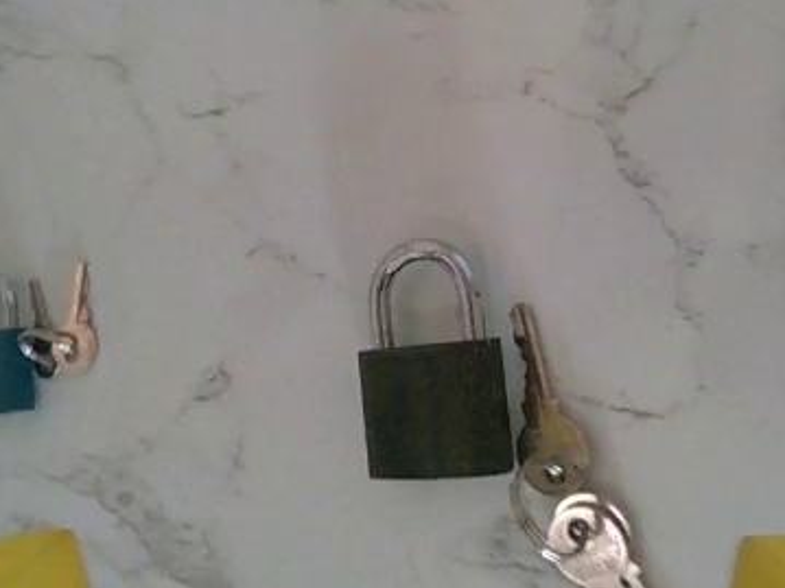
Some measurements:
<question>Viewed upside down, would the black padlock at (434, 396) look higher in the photo than the silver key at (589, 532)?</question>
<answer>no</answer>
<question>Suppose a coordinate system puts the black padlock at a higher x than the silver key at (589, 532). Toward which image side, left or right, does x increase?</question>
<answer>left</answer>
<question>If something struck the silver key at (589, 532) on its right as seen in the photo, would the silver key at (589, 532) move toward the middle or the edge of the frame?</question>
<answer>the middle</answer>
